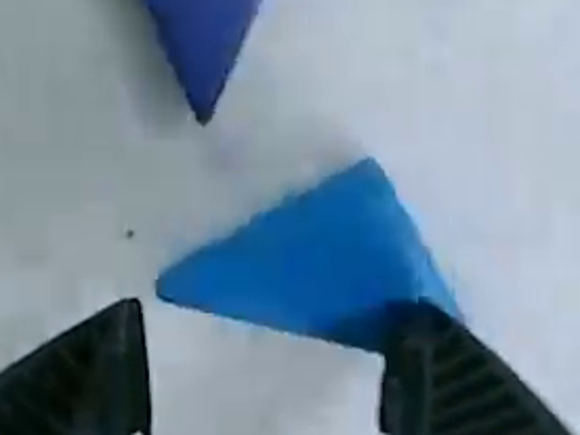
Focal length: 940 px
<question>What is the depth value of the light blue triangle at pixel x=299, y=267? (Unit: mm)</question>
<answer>The depth is 130 mm.</answer>
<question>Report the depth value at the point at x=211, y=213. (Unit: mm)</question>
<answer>I'd say 135 mm.</answer>
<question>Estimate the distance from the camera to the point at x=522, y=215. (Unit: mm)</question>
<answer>It's 138 mm away.</answer>
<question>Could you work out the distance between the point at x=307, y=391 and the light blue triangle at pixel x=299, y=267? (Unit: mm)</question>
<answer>I'd say 24 mm.</answer>
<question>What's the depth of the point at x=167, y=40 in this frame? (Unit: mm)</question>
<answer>Close to 123 mm.</answer>
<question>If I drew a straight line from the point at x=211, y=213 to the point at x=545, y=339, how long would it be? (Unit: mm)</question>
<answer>That's roughly 53 mm.</answer>
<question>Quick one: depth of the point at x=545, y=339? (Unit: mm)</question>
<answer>144 mm, roughly.</answer>
